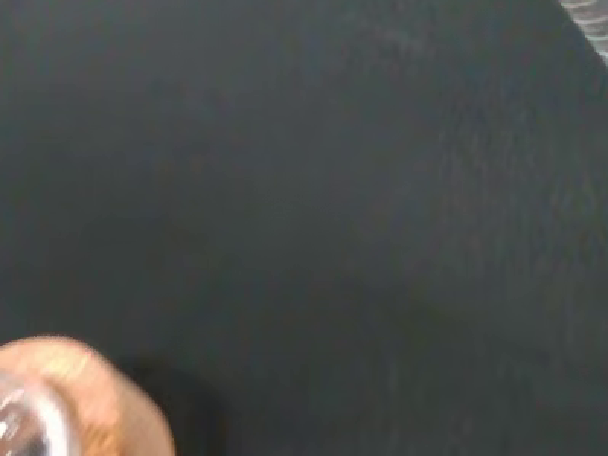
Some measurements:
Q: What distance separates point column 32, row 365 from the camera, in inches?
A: roughly 10.2 inches
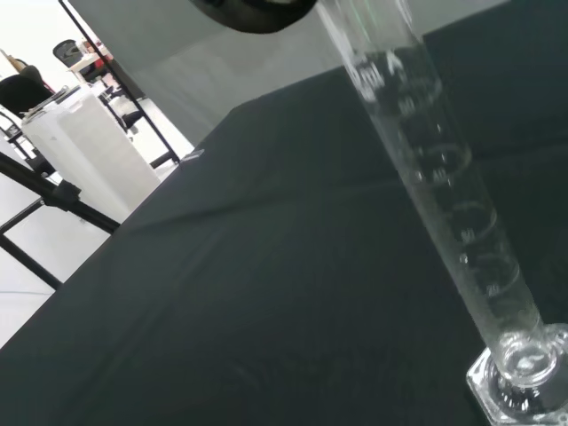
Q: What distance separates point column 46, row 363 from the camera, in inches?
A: roughly 21.7 inches
